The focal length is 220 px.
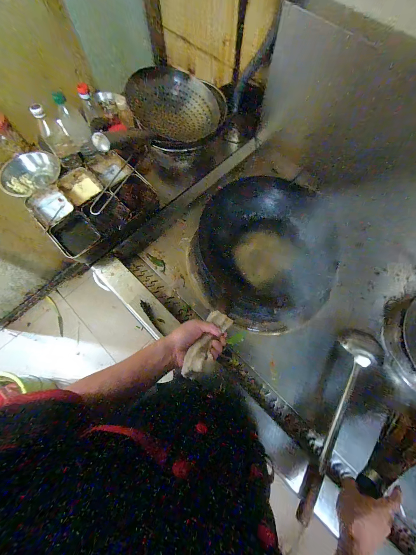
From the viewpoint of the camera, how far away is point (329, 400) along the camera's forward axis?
0.57 metres

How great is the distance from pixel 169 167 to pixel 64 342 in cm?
117.2

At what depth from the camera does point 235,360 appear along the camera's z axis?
638mm

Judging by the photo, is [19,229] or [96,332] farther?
[96,332]

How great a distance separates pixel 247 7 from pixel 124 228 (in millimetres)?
758

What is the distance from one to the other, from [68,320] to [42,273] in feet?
1.04

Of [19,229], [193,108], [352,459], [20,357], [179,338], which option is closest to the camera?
[179,338]

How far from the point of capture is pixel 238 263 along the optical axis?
0.71 meters

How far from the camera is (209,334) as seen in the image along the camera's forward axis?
418mm

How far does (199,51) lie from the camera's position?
0.90 meters

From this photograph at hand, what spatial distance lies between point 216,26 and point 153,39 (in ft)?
1.12

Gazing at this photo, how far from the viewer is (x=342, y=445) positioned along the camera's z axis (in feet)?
1.89

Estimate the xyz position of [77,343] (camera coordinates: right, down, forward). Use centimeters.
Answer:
(-76.2, 38.5, 130.1)

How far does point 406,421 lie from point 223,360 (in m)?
0.43

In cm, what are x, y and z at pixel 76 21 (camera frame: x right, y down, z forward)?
(-45.4, -88.0, 76.7)

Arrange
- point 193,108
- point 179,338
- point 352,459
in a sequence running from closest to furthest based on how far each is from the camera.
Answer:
point 179,338 < point 352,459 < point 193,108

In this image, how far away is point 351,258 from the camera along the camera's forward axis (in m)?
0.72

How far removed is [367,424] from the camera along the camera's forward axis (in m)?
0.56

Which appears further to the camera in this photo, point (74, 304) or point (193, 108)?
point (74, 304)

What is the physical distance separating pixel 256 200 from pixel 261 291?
0.29 meters

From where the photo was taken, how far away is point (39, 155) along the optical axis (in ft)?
2.49

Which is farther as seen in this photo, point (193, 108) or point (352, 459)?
point (193, 108)

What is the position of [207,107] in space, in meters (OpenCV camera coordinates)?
(0.000, -0.568, 0.743)
